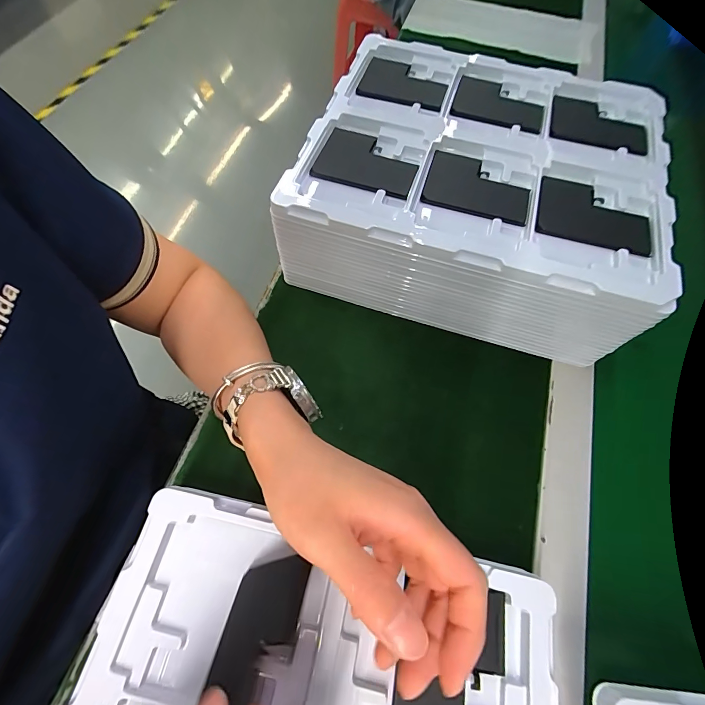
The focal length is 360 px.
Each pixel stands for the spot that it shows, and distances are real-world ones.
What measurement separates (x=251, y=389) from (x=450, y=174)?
10.25 inches

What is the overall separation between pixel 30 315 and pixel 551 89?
0.482 metres

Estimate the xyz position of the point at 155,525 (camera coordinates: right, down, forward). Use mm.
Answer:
(-135, 119, 245)

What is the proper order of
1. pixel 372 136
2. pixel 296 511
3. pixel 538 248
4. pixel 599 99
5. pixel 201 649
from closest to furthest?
pixel 296 511 < pixel 201 649 < pixel 538 248 < pixel 372 136 < pixel 599 99

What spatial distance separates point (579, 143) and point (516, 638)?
421mm

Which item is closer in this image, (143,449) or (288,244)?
(143,449)

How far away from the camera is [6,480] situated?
174 mm

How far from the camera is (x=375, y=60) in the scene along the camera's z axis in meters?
0.402

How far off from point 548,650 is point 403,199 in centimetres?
33.9

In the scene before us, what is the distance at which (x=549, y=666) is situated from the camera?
0.724ft

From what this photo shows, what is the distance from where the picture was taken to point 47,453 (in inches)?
7.64

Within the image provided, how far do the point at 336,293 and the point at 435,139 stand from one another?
17.0 cm

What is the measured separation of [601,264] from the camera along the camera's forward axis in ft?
0.916

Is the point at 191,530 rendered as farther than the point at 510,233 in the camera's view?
No

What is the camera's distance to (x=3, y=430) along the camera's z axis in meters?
0.172

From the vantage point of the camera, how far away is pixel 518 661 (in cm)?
22.4

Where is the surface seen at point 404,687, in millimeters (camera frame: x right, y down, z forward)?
(23, 149, 159)

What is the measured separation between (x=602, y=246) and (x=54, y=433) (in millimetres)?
403

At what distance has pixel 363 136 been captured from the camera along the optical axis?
0.345 metres

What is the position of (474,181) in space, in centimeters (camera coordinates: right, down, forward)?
(10.9, -15.3, 32.0)

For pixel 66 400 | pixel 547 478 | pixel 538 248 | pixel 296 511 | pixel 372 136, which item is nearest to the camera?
pixel 296 511

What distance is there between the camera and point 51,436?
0.197 metres

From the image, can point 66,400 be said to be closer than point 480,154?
Yes
